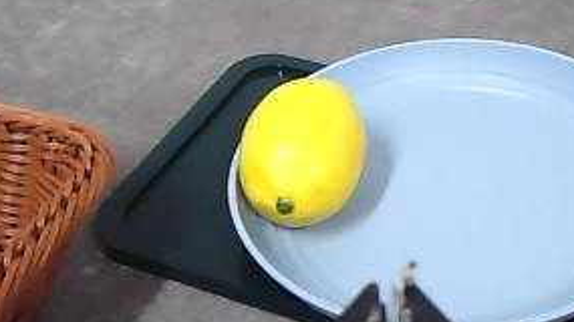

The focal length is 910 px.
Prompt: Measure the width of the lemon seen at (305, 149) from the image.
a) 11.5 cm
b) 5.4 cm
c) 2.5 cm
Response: b)

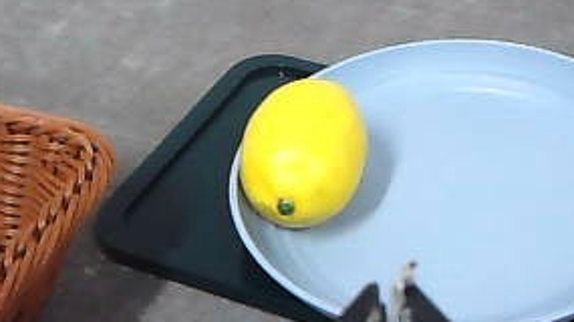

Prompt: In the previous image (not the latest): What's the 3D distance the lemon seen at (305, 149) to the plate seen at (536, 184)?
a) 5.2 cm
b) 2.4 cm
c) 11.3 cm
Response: c)

